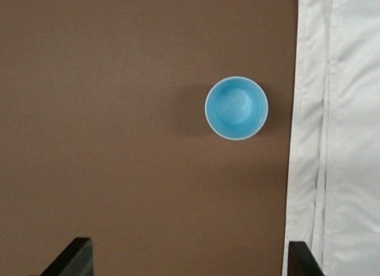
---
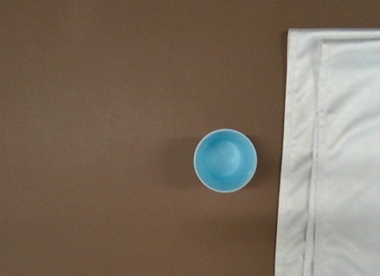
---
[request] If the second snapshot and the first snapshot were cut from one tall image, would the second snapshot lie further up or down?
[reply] Up.
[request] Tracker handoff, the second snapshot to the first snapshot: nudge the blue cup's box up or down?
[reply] Up.
